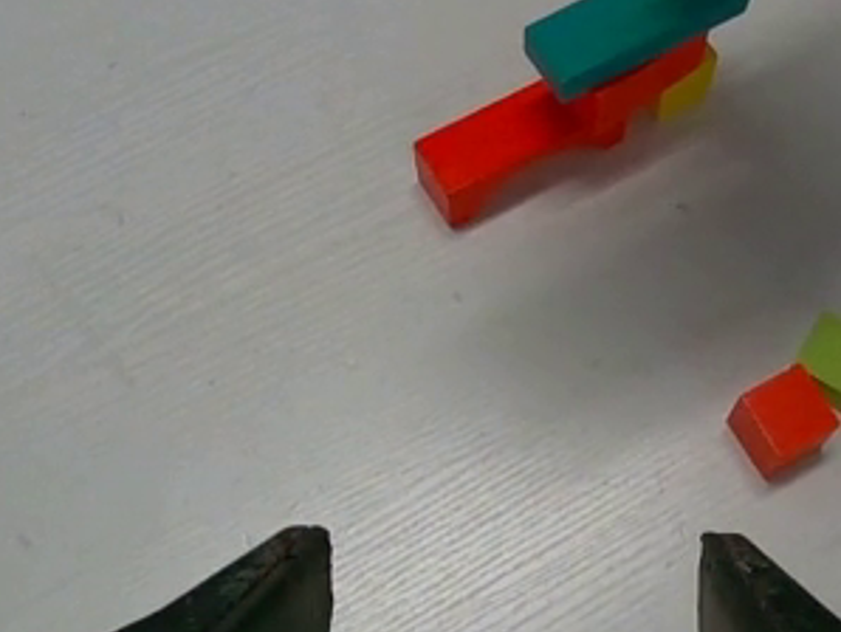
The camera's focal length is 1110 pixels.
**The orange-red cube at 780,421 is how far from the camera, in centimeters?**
36.1

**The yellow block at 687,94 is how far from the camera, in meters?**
0.415

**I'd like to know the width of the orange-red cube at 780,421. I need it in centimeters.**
3.2

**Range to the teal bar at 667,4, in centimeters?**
36.6

